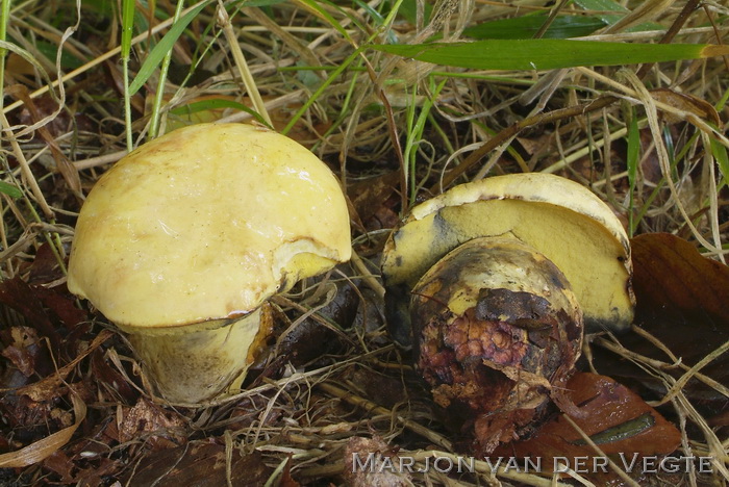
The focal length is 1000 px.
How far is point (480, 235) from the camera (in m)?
0.364
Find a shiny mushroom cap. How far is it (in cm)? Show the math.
Location: (205, 226)
Edges: (70, 265), (341, 190)
Span in pixels = sqrt((341 - 70)^2 + (265 - 190)^2) = 281 px
True span ≈ 8.6 cm
Distance from the camera = focal length * true span / span in pixels = 1000 * 8.6 / 281 = 30.6 cm
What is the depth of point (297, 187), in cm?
31.4
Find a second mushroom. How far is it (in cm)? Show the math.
Location: (505, 295)
Edges: (453, 417), (557, 178)
Span in pixels = sqrt((557 - 453)^2 + (417 - 178)^2) = 261 px
True span ≈ 8.7 cm
Distance from the camera = focal length * true span / span in pixels = 1000 * 8.7 / 261 = 33.3 cm
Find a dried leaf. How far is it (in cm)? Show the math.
Location: (601, 425)
Edges: (493, 454), (670, 423)
Span in pixels = sqrt((670 - 493)^2 + (454 - 423)^2) = 180 px
True span ≈ 6.1 cm
Distance from the camera = focal length * true span / span in pixels = 1000 * 6.1 / 180 = 33.9 cm
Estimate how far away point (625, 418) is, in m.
0.344
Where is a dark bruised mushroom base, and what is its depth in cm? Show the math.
Location: (496, 339)
Edges: (492, 239), (498, 443)
Span in pixels = sqrt((498 - 492)^2 + (443 - 239)^2) = 204 px
True span ≈ 6.6 cm
Distance from the camera = focal length * true span / span in pixels = 1000 * 6.6 / 204 = 32.4 cm
